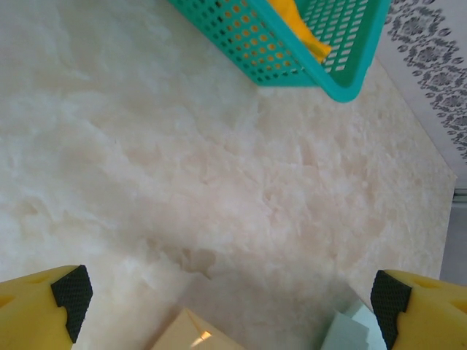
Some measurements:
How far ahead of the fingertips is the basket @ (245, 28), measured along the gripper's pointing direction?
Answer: Approx. 198 mm.
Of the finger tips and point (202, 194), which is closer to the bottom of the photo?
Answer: The finger tips are closer to the bottom edge than point (202, 194).
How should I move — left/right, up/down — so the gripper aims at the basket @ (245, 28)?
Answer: 12 mm to the right and 79 mm up, then it's aligned.
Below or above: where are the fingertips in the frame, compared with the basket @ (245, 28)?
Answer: In the frame, the fingertips are below the basket @ (245, 28).
